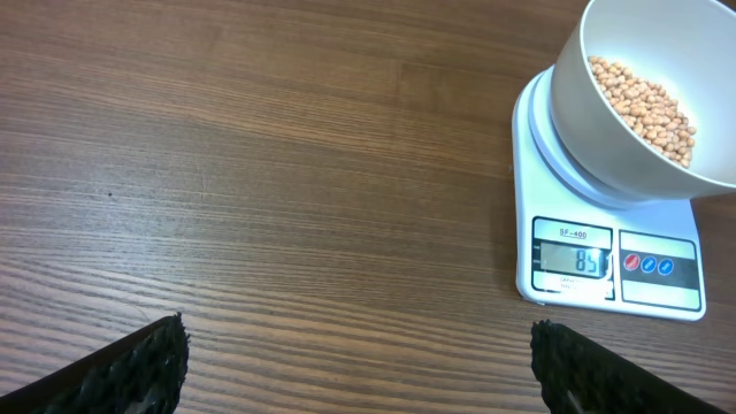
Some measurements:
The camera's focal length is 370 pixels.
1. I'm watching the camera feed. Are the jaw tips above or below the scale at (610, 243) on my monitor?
below
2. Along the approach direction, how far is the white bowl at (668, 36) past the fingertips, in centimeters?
25.7 centimeters
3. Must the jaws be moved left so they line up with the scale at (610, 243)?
no
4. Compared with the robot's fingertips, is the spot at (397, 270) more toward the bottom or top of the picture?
top
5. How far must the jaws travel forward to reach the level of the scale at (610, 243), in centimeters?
17.3 centimeters
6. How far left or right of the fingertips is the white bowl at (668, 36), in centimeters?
right: 24.0 centimeters
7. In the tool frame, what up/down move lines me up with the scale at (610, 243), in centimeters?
down: 7.7 centimeters
